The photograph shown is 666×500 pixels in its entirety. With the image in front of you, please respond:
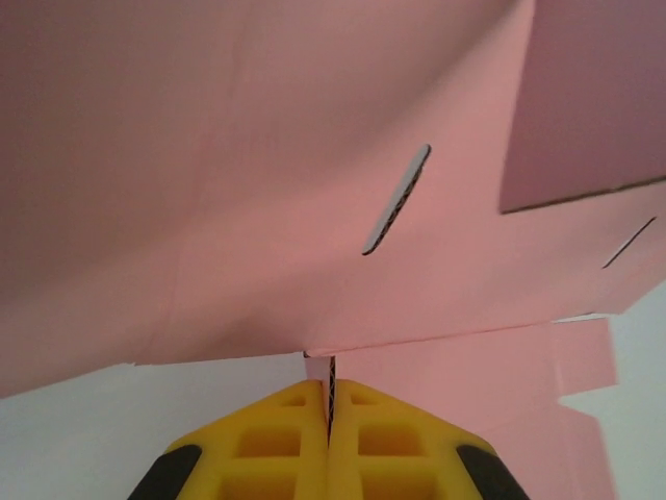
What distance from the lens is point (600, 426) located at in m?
0.236

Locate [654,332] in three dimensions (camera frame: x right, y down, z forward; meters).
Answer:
(0.222, 0.056, 0.276)

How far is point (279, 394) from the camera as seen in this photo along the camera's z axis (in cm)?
8.2

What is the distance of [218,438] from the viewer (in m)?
0.065

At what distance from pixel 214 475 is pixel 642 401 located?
300 mm

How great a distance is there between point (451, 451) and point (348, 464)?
0.64 inches

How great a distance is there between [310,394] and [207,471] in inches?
1.14

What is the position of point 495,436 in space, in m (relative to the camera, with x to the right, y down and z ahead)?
(0.078, 0.088, 0.191)

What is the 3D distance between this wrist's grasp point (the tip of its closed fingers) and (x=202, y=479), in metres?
0.043

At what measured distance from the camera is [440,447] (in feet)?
0.207

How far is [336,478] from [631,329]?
29.2 centimetres

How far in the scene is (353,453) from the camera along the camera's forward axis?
6.1cm

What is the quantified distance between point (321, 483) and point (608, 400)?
0.261 m

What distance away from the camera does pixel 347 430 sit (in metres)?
0.068

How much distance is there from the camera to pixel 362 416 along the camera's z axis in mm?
73

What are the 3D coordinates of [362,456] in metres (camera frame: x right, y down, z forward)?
(0.005, 0.031, 0.060)

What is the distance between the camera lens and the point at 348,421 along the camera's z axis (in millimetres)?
71

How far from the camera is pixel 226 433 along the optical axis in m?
0.066

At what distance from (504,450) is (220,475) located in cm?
18.0
